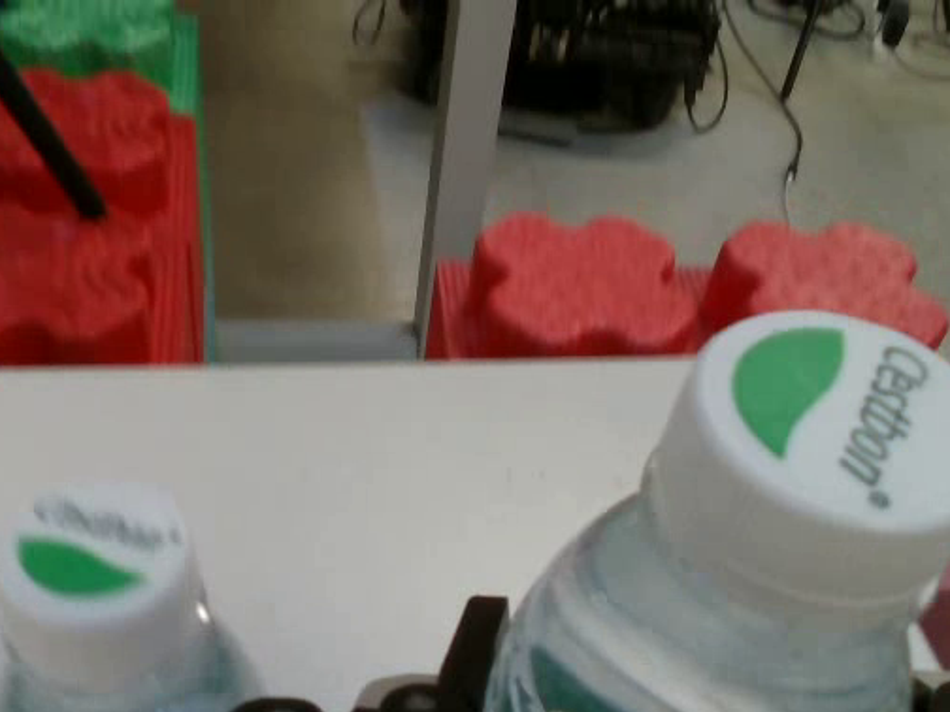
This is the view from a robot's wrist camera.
Edge to edge, the cap at (97, 575) spans 30 mm.
